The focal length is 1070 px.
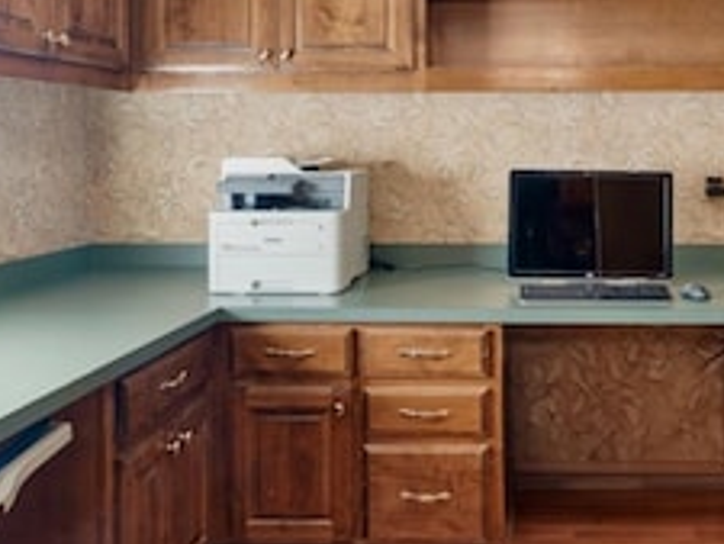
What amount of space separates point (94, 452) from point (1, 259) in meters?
1.11

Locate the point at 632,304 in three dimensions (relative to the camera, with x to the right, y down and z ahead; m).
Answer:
(0.74, 0.09, 2.82)

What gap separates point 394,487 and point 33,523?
3.28 feet

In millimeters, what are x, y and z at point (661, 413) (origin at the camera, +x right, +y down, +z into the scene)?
(1033, 489, 3563)

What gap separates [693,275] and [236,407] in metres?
1.54

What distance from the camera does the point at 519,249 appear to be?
10.7 feet

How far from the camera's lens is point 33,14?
9.08ft

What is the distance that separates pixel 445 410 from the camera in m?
2.93

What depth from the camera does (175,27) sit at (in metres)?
3.37

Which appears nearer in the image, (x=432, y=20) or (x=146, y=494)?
(x=146, y=494)

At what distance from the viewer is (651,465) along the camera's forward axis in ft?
11.7

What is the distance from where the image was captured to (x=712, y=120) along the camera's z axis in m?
3.48

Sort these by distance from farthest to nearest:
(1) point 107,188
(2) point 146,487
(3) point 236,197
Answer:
(1) point 107,188 > (3) point 236,197 > (2) point 146,487

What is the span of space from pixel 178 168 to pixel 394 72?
2.92 feet

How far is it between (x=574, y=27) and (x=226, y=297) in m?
1.46

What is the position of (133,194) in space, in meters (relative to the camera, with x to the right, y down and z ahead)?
(-0.75, -0.26, 3.77)

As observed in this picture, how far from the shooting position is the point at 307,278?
306 cm

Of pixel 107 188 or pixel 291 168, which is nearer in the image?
pixel 291 168

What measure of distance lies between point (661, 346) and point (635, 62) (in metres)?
0.96

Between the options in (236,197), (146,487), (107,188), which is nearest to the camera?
(146,487)

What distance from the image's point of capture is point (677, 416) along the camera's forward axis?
356 centimetres

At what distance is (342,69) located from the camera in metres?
3.30

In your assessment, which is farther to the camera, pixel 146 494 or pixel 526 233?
pixel 526 233
